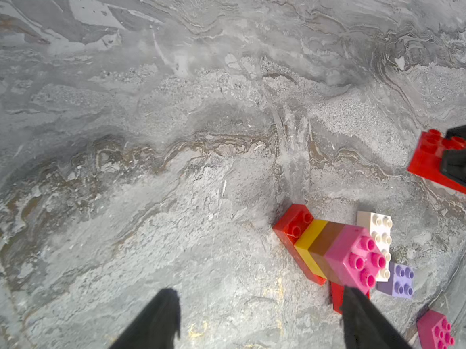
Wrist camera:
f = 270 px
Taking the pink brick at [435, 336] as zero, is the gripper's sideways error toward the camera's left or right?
Left
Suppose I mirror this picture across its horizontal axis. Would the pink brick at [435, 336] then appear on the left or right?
Right
